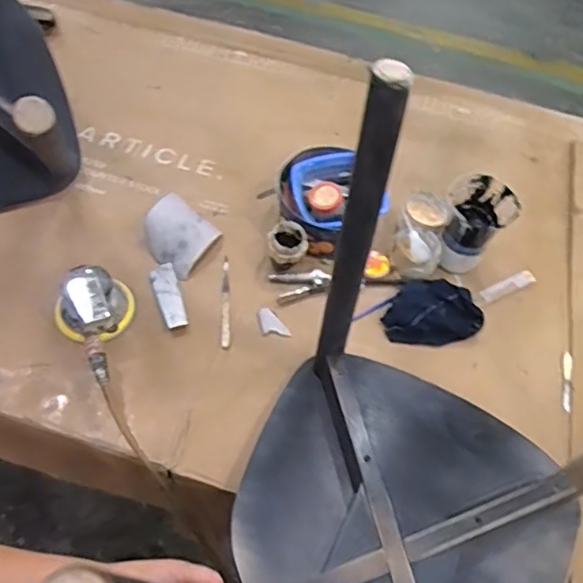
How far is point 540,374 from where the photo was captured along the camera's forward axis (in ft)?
2.982

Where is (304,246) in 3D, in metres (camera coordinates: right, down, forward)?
(0.021, -0.072, 0.937)

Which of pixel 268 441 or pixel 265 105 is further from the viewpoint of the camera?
pixel 265 105

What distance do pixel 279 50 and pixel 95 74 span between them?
390mm

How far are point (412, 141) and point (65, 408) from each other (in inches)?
29.49

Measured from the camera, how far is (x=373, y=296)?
97.2cm

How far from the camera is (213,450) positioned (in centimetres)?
81.0

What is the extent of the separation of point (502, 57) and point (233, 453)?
219.4 cm

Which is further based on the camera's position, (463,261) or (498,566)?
(463,261)

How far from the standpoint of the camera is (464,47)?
2.369m

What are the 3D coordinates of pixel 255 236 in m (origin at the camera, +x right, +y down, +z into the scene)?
(-0.063, -0.096, 1.018)

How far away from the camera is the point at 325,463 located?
0.789m

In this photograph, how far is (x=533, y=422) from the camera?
86.3cm

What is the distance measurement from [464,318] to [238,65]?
723 millimetres

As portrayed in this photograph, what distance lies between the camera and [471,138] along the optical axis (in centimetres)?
110.9

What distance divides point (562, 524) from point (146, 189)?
859 millimetres

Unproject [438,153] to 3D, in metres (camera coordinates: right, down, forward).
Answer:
(0.276, -0.260, 1.097)

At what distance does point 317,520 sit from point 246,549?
0.097 meters

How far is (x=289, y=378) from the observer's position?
86.3 centimetres

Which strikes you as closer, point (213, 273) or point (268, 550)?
point (268, 550)

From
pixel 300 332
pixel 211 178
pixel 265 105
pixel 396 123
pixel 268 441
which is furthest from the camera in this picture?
pixel 265 105

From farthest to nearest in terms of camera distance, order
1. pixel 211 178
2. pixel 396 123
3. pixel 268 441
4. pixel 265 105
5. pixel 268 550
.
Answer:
1. pixel 265 105
2. pixel 211 178
3. pixel 268 441
4. pixel 268 550
5. pixel 396 123

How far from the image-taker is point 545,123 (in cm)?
116.7
